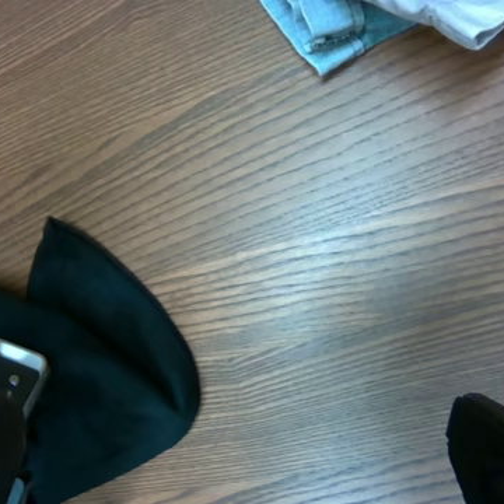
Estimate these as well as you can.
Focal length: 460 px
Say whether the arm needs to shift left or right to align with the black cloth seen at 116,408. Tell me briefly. Hmm, left.
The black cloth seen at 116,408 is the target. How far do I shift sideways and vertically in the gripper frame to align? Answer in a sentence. It's 9.1 centimetres to the left and 18.1 centimetres down.
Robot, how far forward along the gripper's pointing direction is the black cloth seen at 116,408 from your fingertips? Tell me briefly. About 19.1 centimetres.
